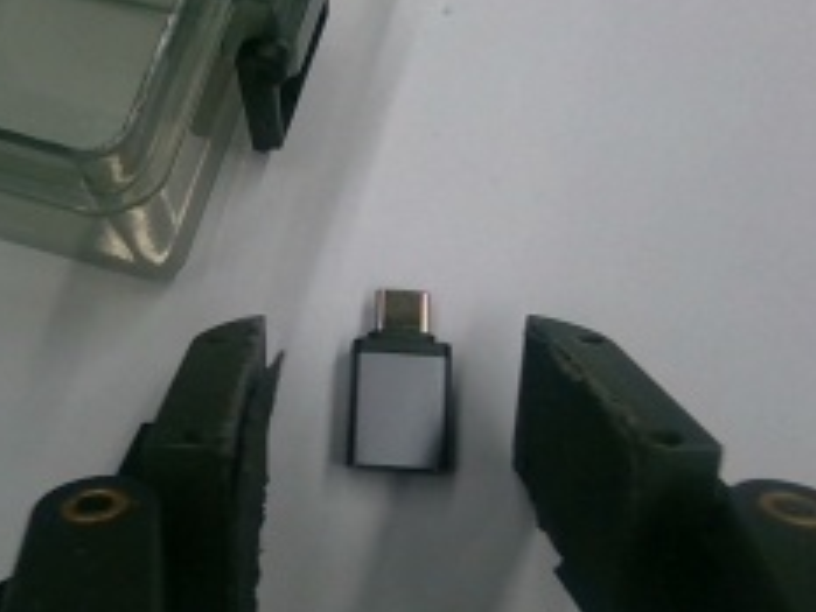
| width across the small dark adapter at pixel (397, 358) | 1.4cm |
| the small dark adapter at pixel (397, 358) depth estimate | 11.1cm |
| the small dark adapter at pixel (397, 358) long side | 2.8cm |
